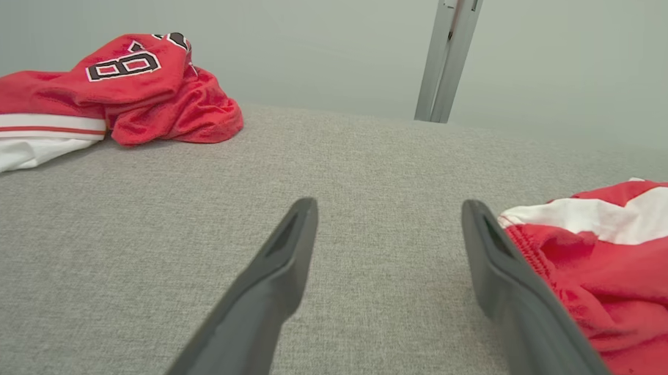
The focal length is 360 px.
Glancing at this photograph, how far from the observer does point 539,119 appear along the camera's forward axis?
73.0 cm

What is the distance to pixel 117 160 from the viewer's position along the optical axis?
309mm

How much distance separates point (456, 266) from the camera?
0.752ft

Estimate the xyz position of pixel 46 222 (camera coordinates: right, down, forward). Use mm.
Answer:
(-185, 23, 248)

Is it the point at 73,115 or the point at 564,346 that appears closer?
the point at 564,346

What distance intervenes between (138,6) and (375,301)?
2.288 ft

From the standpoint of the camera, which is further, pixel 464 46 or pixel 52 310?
pixel 464 46

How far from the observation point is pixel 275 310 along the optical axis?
3.04 inches

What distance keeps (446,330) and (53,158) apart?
1.075 ft

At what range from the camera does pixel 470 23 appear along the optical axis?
638mm

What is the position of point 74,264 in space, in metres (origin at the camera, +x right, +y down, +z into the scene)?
(-0.150, 0.045, 0.221)

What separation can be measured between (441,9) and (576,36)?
0.272 meters

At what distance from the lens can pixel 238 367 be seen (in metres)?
0.064

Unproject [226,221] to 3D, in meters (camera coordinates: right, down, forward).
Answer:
(-0.072, 0.023, 0.253)

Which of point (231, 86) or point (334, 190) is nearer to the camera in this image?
point (334, 190)

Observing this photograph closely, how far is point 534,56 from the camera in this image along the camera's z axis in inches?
25.89

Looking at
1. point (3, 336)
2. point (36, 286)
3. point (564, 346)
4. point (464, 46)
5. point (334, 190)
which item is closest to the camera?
point (564, 346)

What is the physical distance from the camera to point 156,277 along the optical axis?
21.5 centimetres

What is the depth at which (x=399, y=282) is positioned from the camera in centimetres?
21.7

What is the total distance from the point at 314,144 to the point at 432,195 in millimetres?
126

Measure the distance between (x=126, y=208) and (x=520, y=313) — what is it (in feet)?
0.866

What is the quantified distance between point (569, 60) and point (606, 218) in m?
0.601

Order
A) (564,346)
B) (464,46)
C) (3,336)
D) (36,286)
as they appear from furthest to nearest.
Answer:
(464,46), (36,286), (3,336), (564,346)
